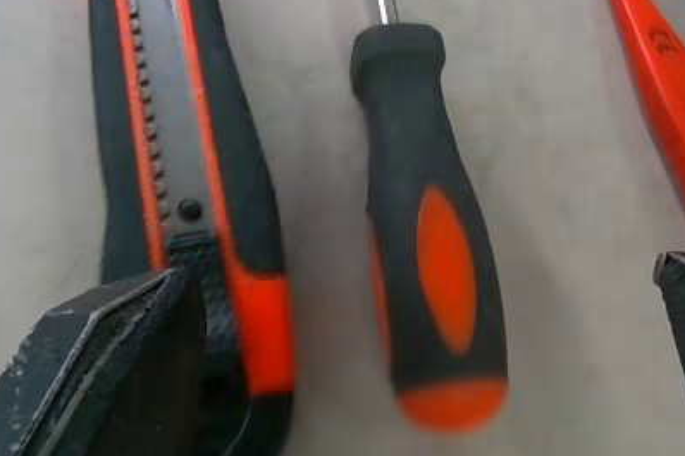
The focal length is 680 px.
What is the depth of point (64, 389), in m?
0.06
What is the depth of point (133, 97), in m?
0.14
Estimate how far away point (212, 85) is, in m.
0.14
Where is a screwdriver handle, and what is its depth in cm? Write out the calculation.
Location: (438, 291)
Edges: (371, 235), (481, 218)
Apparent size = √((481 - 371)² + (235 - 218)²) = 111 px
Physical size ≈ 2.3 cm
Distance from the camera = focal length · physical size / apparent size = 680 · 2.3 / 111 = 14.1 cm
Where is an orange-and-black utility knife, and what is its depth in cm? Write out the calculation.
Location: (193, 205)
Edges: (106, 209), (272, 186)
Apparent size = √((272 - 106)² + (209 - 186)²) = 168 px
Physical size ≈ 3.3 cm
Distance from the camera = focal length · physical size / apparent size = 680 · 3.3 / 168 = 13.4 cm
